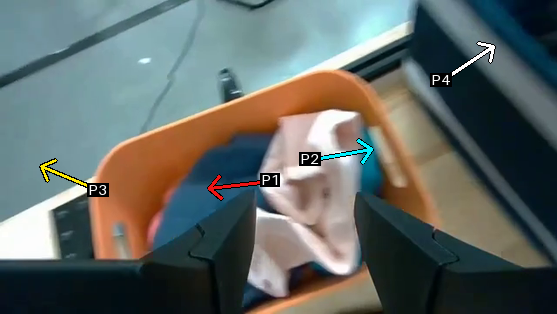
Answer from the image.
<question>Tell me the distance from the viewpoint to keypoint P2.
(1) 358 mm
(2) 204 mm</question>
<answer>(2)</answer>
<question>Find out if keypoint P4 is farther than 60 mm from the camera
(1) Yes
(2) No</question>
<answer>(1)</answer>
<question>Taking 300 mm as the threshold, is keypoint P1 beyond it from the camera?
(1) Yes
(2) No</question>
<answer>(2)</answer>
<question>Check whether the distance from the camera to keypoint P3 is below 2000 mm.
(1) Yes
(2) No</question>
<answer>(1)</answer>
